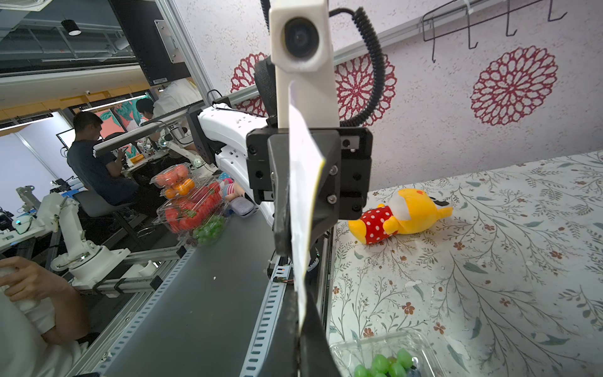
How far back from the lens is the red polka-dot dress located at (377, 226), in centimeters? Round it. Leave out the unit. 45
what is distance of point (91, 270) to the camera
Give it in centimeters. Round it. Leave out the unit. 72
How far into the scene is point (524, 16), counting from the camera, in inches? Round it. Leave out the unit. 18
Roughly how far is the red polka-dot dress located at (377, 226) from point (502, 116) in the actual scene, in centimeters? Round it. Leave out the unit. 47
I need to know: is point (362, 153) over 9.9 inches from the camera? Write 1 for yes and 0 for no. 0
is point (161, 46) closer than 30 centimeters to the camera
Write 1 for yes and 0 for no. 0
